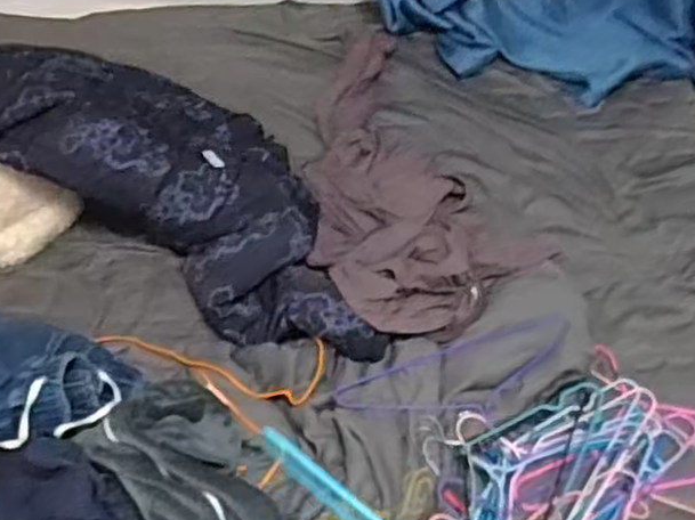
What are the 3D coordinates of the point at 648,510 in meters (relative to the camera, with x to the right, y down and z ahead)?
(0.395, 0.326, 1.047)

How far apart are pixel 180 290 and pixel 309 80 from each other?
1.759 feet

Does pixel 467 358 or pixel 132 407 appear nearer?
pixel 132 407

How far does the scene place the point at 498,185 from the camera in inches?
56.05

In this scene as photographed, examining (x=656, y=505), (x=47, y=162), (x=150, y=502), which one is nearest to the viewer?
(x=150, y=502)

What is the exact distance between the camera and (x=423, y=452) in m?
1.089

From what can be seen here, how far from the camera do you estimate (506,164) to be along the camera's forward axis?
59.88 inches

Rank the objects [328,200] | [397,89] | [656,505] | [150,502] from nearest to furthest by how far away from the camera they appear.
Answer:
[150,502]
[656,505]
[328,200]
[397,89]

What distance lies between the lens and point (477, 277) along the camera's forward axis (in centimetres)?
128.4

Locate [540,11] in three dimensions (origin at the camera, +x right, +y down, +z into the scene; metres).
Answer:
(0.426, -0.548, 1.689)

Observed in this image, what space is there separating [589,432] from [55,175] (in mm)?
895

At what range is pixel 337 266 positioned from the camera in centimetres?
127.6

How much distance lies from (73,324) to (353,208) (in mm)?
484

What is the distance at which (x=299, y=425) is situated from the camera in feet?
3.554

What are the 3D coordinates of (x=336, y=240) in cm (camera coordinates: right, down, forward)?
(-1.9, -3.4, 131.5)

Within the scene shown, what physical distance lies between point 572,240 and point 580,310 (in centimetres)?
13.6

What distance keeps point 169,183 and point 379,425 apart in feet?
1.610

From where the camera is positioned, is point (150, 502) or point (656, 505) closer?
point (150, 502)

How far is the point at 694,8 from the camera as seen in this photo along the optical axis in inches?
65.71

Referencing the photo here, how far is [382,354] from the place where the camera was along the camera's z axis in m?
1.195

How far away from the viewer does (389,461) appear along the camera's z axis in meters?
1.059

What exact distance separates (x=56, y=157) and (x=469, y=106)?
2.800ft

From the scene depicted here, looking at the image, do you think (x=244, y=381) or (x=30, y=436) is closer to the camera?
(x=30, y=436)
